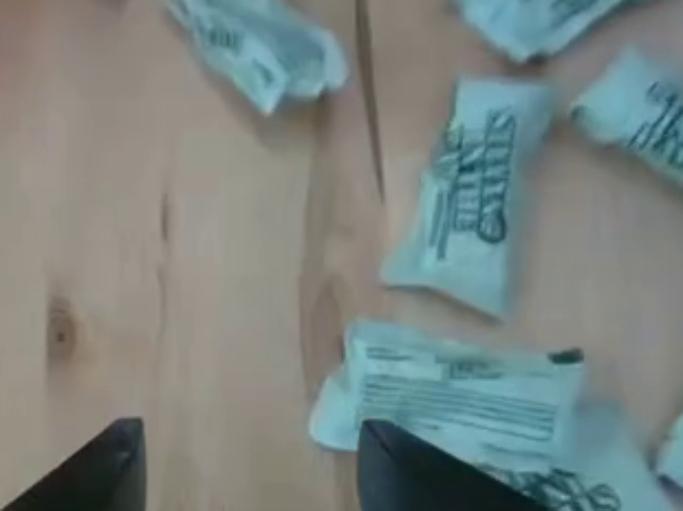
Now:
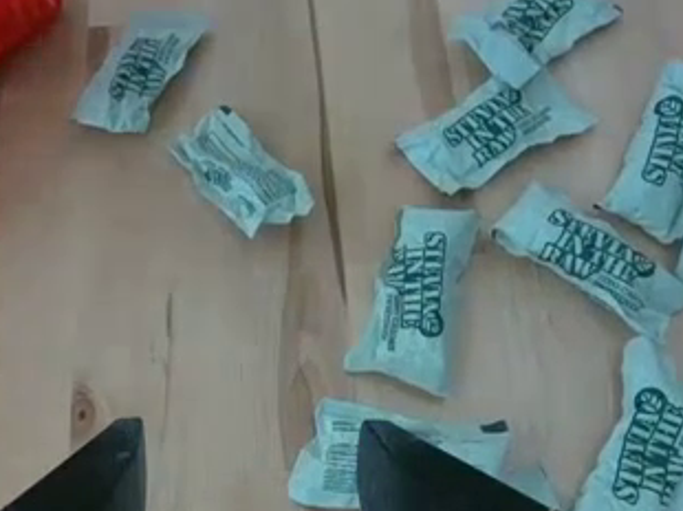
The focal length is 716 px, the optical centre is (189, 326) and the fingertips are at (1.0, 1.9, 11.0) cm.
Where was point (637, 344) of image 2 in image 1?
out of view
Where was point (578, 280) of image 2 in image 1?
[679, 174]
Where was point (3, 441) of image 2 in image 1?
out of view
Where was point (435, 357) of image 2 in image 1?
[495, 269]
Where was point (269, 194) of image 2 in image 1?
[293, 60]
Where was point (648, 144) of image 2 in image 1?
out of view
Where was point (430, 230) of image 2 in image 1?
[494, 108]
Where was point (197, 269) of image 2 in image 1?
[199, 155]
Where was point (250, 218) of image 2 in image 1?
[267, 90]
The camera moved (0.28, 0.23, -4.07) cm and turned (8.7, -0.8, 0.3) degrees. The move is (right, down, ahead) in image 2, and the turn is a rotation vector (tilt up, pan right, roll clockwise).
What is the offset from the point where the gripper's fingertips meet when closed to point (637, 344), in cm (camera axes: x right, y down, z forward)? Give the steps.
Same point in image 1: out of view, so can't triangulate
Estimated depth ~ 19.7 cm
Right of the camera ~ 12.5 cm
Down from the camera ~ 0.5 cm
Offset = (right, down, depth) - fingertips = (12.5, 0.5, 19.7) - (1.0, 1.9, 11.0) = (11.5, -1.4, 8.7) cm
If I closed now, would that point be between the fingertips? no
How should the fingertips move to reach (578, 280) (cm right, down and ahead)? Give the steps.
Same point in image 1: (679, 174)
Lens distortion: small
Without the rotation = (679, 174) rotated by (-8.7, 0.8, -0.3) degrees = (683, 281)
Disparity in x = 683 - 578 = 105 px
Pixels from centre = 683 - 189 = 494 px
Depth = (focal length * move right - pixels from centre * move ahead) / disparity = (716 * 0.28 - 494 * (-4.07)) / 105 = (200.48 - (-2010.58)) / 105 = 2211.06 / 105 = 21.1 cm
Right of the camera = (x - centre x) * depth / focal length = (578 - 189) * 21.1 / 716 = 11.5 cm
Down from the camera = (y - centre y) * depth / focal length = (280 - 326) * 21.1 / 716 = -1.4 cm
Offset = (right, down, depth) - fingertips = (11.5, -1.4, 21.1) - (1.0, 1.9, 11.0) = (10.5, -3.3, 10.1) cm
If I closed now, would that point be between the fingertips? no
